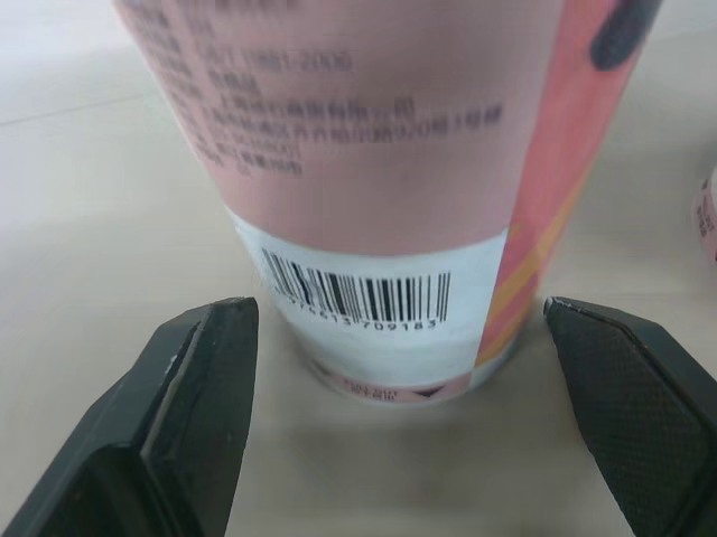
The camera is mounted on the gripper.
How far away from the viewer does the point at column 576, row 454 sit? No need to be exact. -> Approximately 88 mm.
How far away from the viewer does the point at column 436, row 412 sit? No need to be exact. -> Approximately 96 mm.
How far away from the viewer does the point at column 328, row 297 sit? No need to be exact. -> Approximately 66 mm.
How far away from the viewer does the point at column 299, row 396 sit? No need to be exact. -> Approximately 101 mm.
